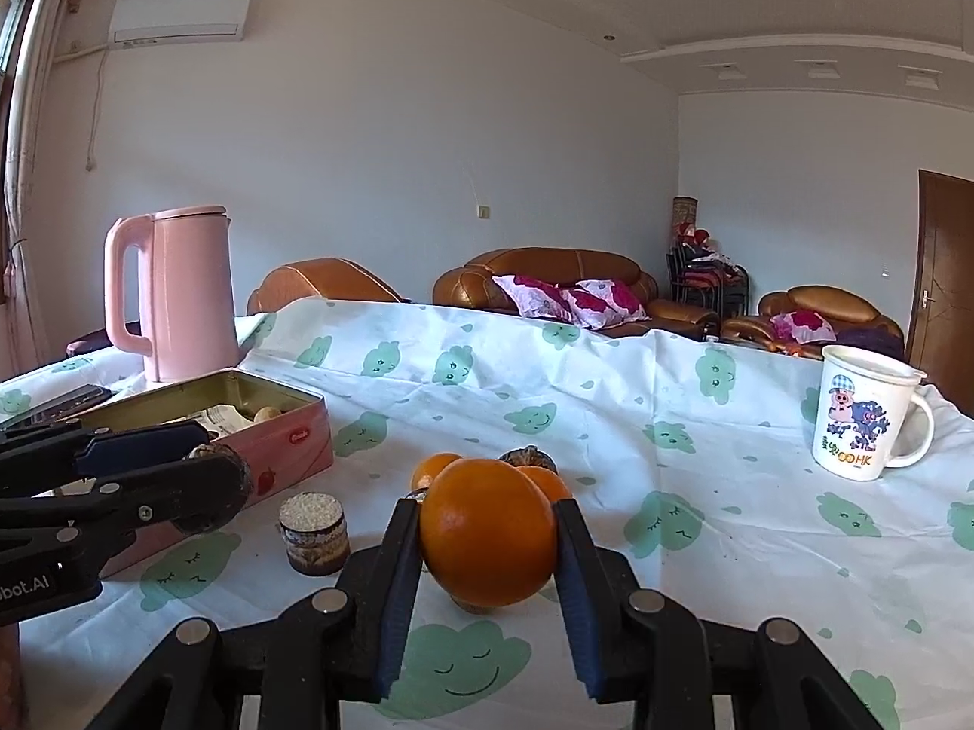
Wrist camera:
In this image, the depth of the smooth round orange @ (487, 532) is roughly 9.8 cm.
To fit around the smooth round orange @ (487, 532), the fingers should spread 3.1 cm.
